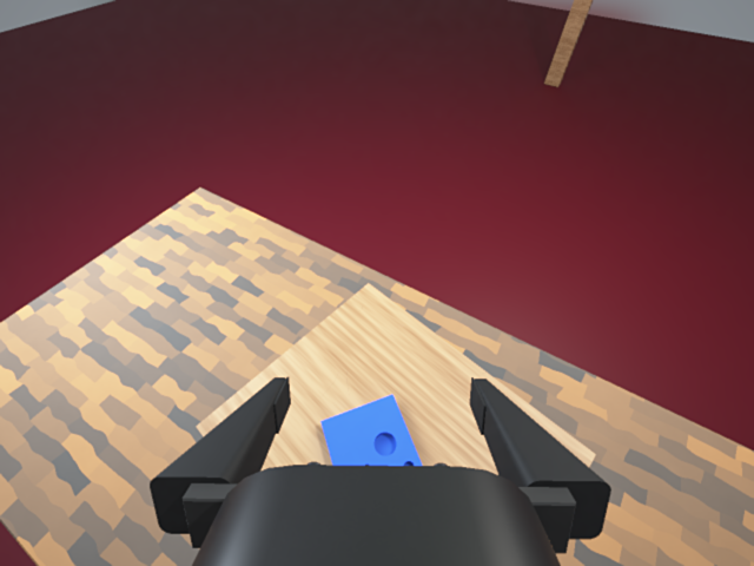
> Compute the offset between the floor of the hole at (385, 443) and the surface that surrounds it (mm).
9
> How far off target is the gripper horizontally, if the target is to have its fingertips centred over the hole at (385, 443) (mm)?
48
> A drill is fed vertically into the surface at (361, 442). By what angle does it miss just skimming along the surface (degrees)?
90
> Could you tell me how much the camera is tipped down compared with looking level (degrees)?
52
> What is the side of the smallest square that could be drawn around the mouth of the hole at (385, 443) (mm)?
27
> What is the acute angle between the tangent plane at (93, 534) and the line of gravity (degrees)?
90
